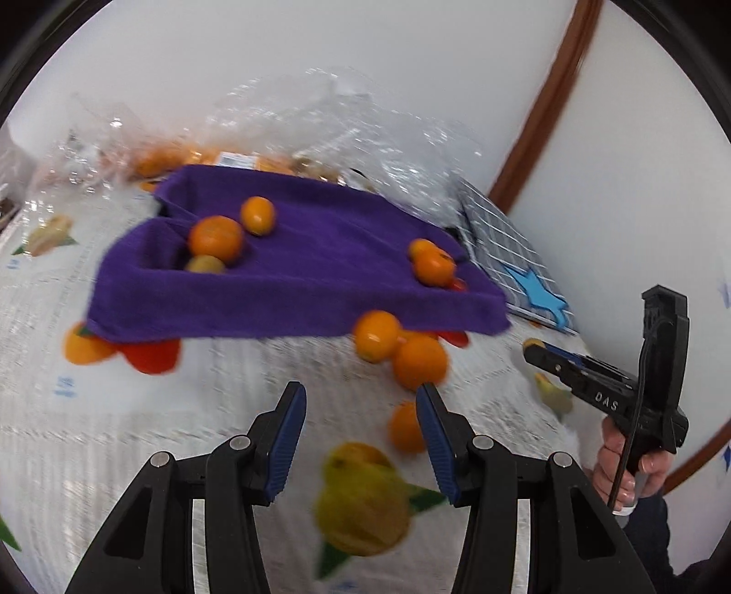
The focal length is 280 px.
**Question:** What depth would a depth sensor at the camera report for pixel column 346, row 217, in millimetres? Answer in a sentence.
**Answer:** The range from the camera to pixel column 346, row 217 is 339 millimeters.

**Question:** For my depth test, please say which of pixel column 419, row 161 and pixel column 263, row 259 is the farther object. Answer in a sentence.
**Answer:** Depth comparison of pixel column 419, row 161 and pixel column 263, row 259: the farther is pixel column 419, row 161.

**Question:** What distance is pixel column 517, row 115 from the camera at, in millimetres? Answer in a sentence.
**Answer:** In camera coordinates, pixel column 517, row 115 has a depth of 506 millimeters.

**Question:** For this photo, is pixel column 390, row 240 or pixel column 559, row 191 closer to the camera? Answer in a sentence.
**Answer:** Between pixel column 390, row 240 and pixel column 559, row 191, the one closer to the camera is pixel column 390, row 240.

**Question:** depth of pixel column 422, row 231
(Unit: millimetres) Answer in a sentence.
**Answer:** The camera sees pixel column 422, row 231 at a depth of 370 millimeters.

